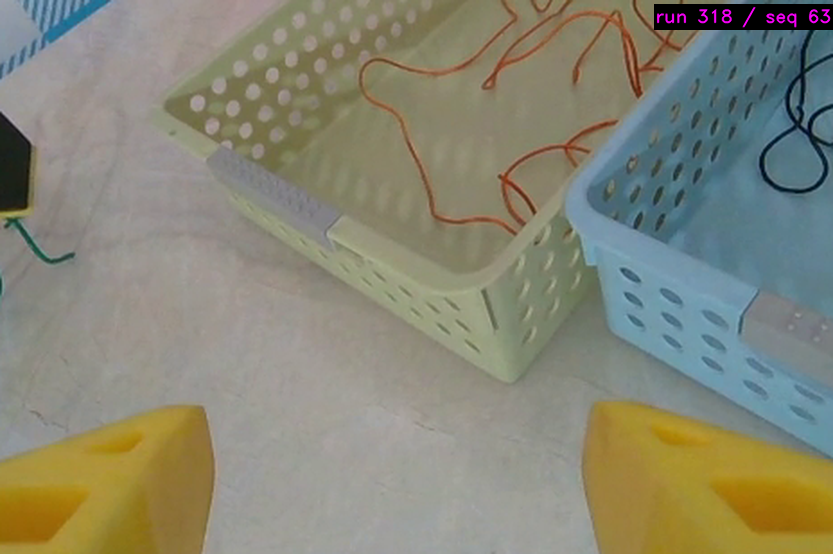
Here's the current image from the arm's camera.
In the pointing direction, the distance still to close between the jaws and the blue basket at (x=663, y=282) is 103 millimetres.
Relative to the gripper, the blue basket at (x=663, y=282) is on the right.
